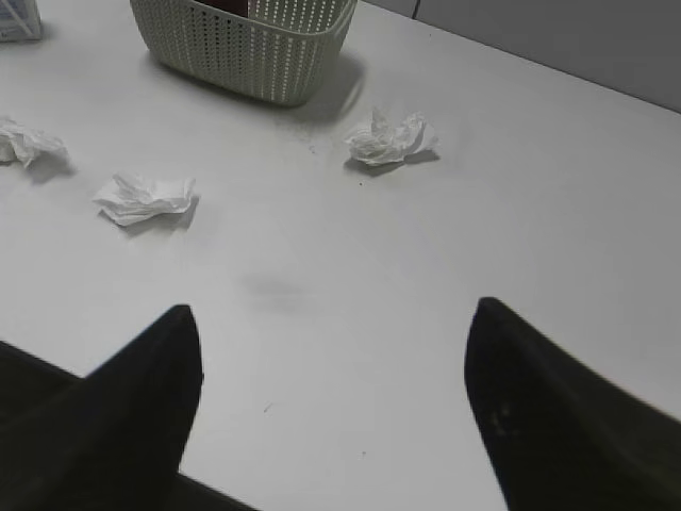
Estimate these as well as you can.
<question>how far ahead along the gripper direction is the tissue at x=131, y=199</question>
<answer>Approximately 283mm.</answer>
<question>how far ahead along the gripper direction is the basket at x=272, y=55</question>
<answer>Approximately 391mm.</answer>
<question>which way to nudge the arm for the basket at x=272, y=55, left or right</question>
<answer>Left.</answer>
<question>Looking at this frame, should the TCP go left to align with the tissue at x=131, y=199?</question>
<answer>Yes.</answer>
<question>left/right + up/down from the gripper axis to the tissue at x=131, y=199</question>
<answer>Left: 153mm / down: 68mm.</answer>
